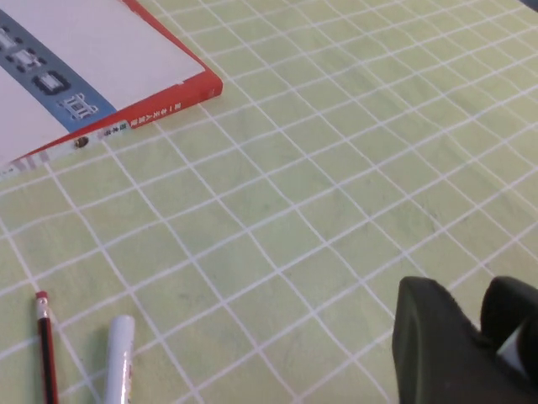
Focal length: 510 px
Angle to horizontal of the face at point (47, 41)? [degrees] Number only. 1
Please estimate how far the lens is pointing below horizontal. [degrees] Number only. 49
